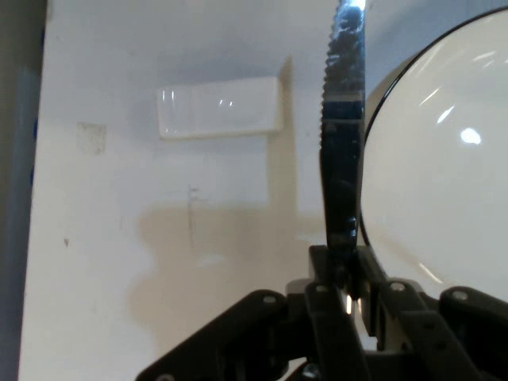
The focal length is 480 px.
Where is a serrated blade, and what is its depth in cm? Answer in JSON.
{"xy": [343, 117], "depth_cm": 15.4}
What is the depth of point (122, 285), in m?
0.31
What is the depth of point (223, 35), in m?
0.29
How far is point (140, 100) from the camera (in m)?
0.30
